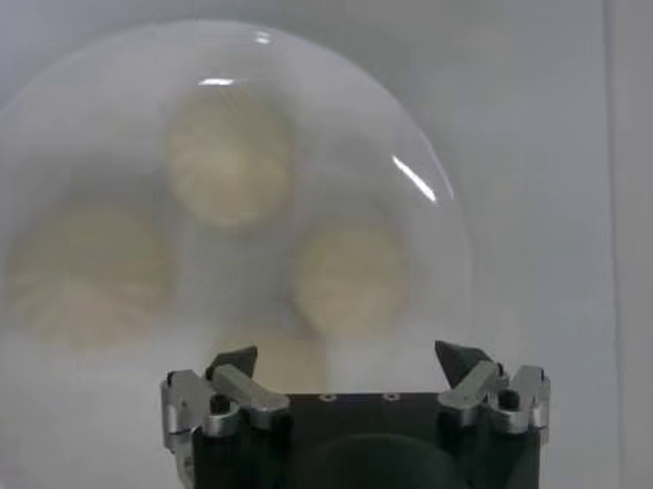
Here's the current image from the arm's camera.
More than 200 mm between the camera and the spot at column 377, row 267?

Yes.

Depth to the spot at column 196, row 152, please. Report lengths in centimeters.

26.9 cm.

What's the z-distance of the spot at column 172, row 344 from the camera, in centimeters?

26.0 cm.

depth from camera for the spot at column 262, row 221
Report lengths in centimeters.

28.4 cm.

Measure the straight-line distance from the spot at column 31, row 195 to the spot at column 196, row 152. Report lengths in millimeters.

91 mm.

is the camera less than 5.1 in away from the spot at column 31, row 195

No.

